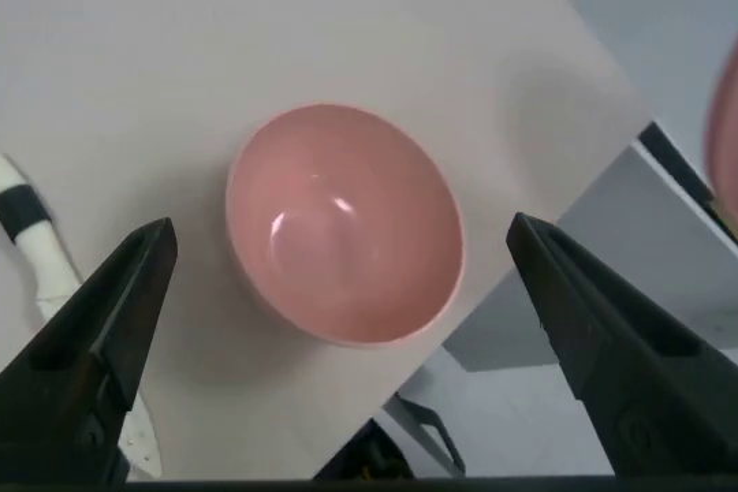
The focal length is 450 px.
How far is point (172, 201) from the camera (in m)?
0.294
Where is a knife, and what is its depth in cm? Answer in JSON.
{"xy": [26, 234], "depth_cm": 24.5}
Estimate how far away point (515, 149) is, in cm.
45.4
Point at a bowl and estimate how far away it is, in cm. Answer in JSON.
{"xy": [346, 224], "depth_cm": 32.2}
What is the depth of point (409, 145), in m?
0.289
